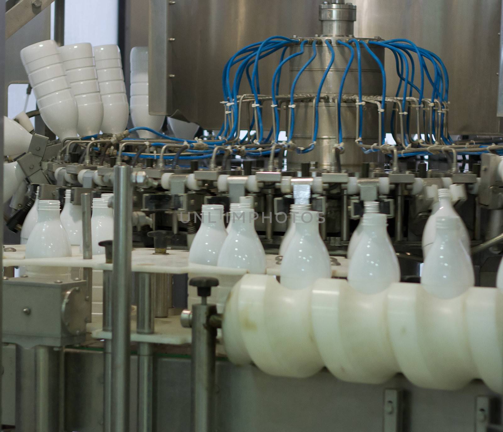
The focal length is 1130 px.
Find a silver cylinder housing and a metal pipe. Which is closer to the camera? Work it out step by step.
Silver cylinder housing: pixel (331, 105), depth ~ 399.2 cm
Metal pipe: pixel (87, 247), depth ~ 312.1 cm
Compare the depths: 312.1 < 399.2
Closer to the camera: metal pipe
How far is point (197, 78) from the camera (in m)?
5.227
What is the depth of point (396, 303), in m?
2.761
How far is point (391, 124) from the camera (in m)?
4.271
